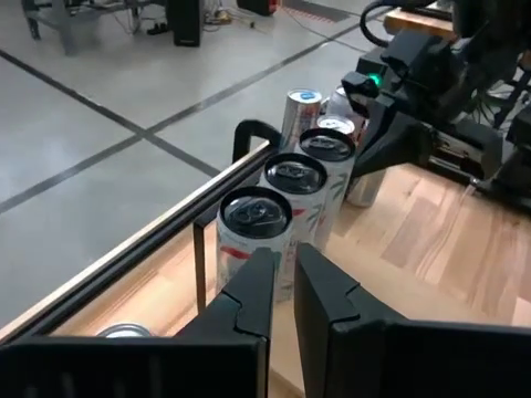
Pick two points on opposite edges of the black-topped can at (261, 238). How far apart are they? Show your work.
Physical size ≈ 5.2 cm
Endpoints: (217, 238), (290, 238)
Size in the image = 290 - 217 = 73 px
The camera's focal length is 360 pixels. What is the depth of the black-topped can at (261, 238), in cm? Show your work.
Distance = focal length × physical size / size in the image = 360 × 5.2 / 73 = 25.6 cm
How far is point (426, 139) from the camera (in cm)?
34.4
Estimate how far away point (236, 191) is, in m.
0.273
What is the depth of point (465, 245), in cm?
52.8
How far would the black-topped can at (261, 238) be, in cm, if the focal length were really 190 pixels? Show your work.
Distance = focal length × physical size / size in the image = 190 × 5.2 / 73 = 13.5 cm
